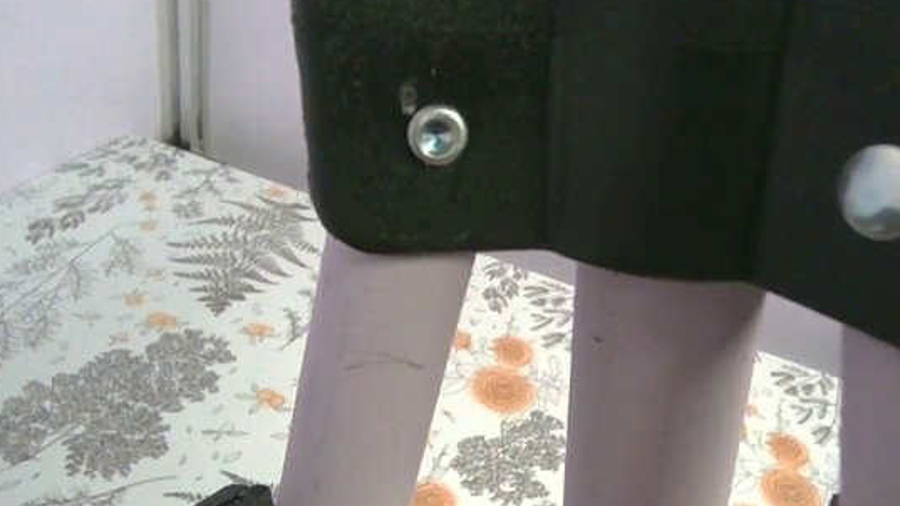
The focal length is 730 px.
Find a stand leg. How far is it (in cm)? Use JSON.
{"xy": [387, 299], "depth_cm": 6.6}
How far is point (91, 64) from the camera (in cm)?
56.4
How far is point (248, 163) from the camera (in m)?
0.692
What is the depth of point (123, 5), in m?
0.573
